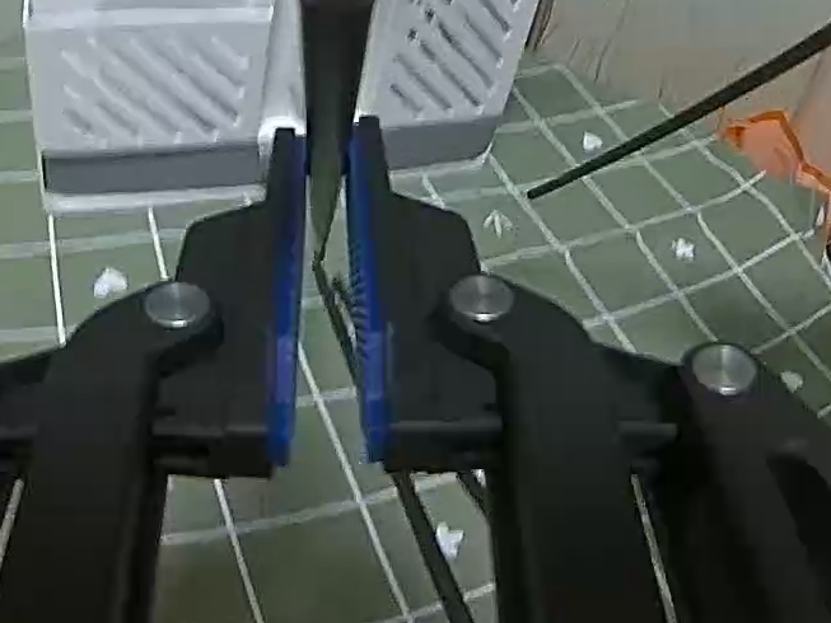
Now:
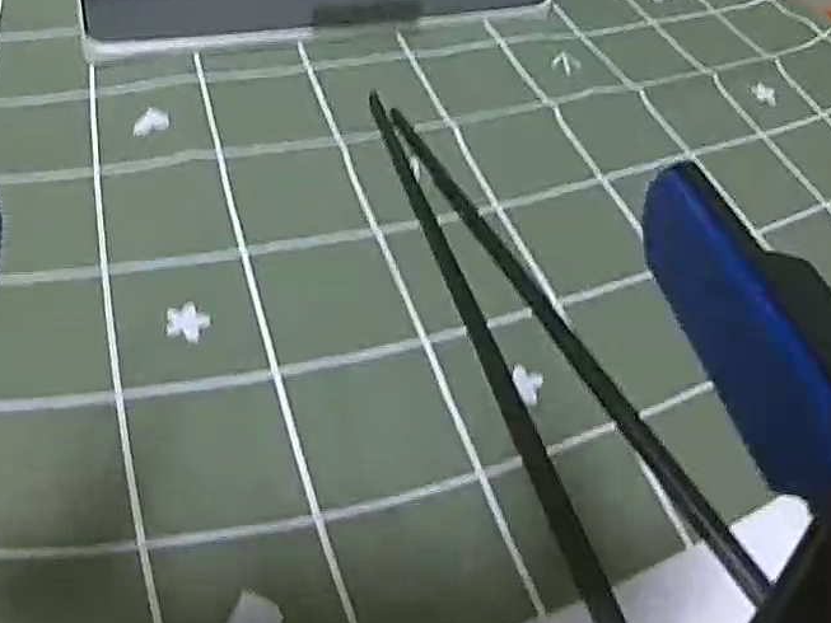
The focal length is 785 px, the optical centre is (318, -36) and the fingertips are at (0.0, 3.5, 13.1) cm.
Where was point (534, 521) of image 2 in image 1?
out of view
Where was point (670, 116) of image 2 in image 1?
[592, 277]
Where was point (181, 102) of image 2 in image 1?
[137, 262]
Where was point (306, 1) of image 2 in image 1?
[254, 164]
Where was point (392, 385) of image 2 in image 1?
[332, 540]
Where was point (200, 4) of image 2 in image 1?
[155, 167]
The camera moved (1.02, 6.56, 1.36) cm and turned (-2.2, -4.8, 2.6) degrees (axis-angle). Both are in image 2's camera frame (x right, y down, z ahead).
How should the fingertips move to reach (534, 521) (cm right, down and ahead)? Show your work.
Same point in image 1: out of view, so can't triangulate
Depth by eye ≈ 17.3 cm
Right of the camera ≈ 6.1 cm
Down from the camera ≈ 15.7 cm
From the fingertips = (right, down, depth) - fingertips = (6.1, 15.7, 17.3) - (0.0, 3.5, 13.1) = (6.1, 12.2, 4.2) cm
Between the fingers? no
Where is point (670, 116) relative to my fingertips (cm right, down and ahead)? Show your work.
Same point in image 1: (592, 277)
Lens distortion: too large to triangulate
Depth by eye ≈ 33.1 cm
Right of the camera ≈ 16.2 cm
Down from the camera ≈ 7.0 cm
From the fingertips = (right, down, depth) - fingertips = (16.2, 7.0, 33.1) - (0.0, 3.5, 13.1) = (16.2, 3.5, 20.0) cm
Between the fingers? no
